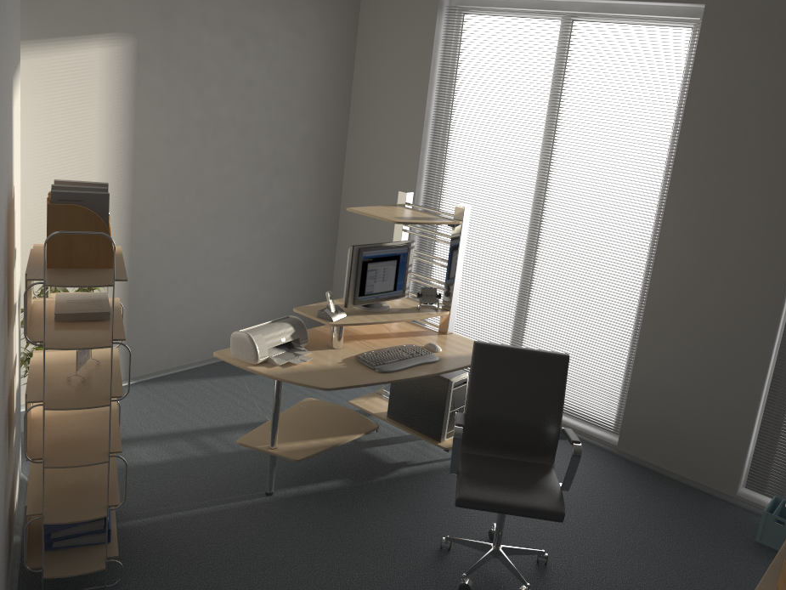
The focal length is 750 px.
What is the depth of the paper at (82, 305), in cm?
327.9
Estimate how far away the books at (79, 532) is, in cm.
341.0
